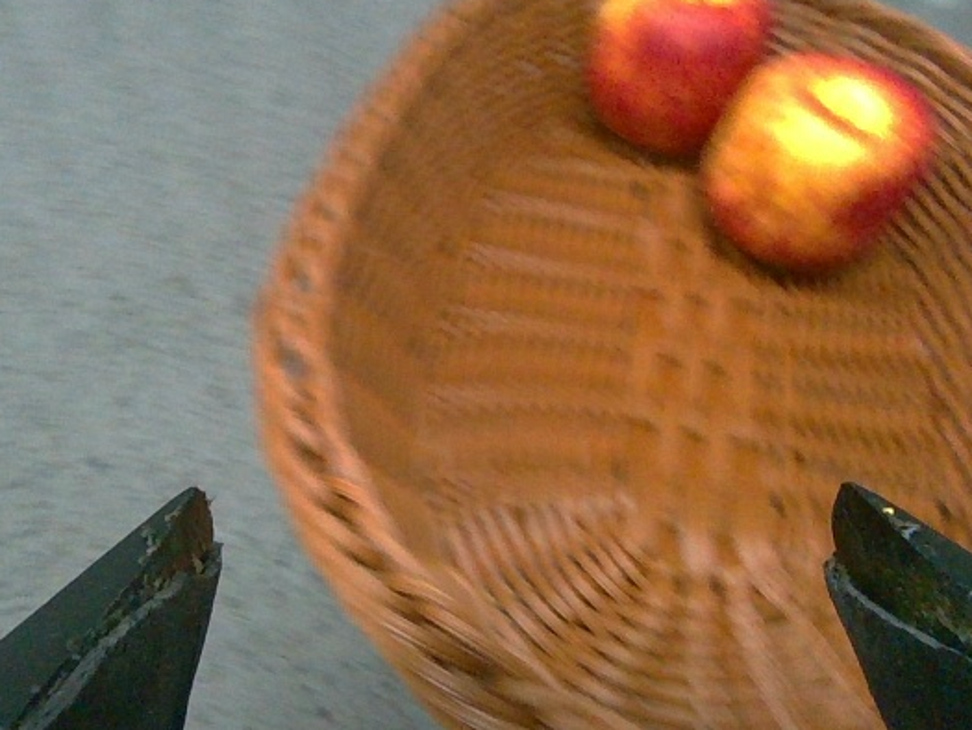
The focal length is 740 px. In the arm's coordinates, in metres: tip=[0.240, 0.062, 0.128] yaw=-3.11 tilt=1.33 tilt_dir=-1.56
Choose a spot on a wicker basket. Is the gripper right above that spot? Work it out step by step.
Wicker basket: at (563, 436)
Going straight down, the gripper lands at: (471, 618)
Offset right in the picture ~ 0.039 m
Offset up in the picture ~ 0.091 m
Picture right, in the arm's axes = (cos(yaw), sin(yaw)) = (cos(-3.11), sin(-3.11)) = (-1.000, -0.032)
Picture up, in the arm's axes = (-sin(yaw), cos(yaw)) = (0.032, -1.000)
Move = offset right * picture right + offset up * picture up = 0.039 * (-1.000, -0.032) + 0.091 * (0.032, -1.000) = (-0.036, -0.092) m
Target = tip + move = (0.240, 0.062) + (-0.036, -0.092) = (0.204, -0.030) m
Length of the move = sqrt((-0.036)**2 + (-0.092)**2) = 0.099 m
Lined up (within 0.02 m)? 0.099 >= 0.02, so no
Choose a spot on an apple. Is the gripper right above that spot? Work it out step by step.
Apple: at (678, 28)
Going straight down, the gripper lands at: (471, 618)
Offset right in the picture ~ 0.081 m
Offset up in the picture ~ 0.224 m
Picture right, in the arm's axes = (cos(yaw), sin(yaw)) = (cos(-3.11), sin(-3.11)) = (-1.000, -0.032)
Picture up, in the arm's axes = (-sin(yaw), cos(yaw)) = (0.032, -1.000)
Move = offset right * picture right + offset up * picture up = 0.081 * (-1.000, -0.032) + 0.224 * (0.032, -1.000) = (-0.074, -0.227) m
Target = tip + move = (0.240, 0.062) + (-0.074, -0.227) = (0.166, -0.165) m
Length of the move = sqrt((-0.074)**2 + (-0.227)**2) = 0.239 m
Lined up (within 0.02 m)? 0.239 >= 0.02, so no
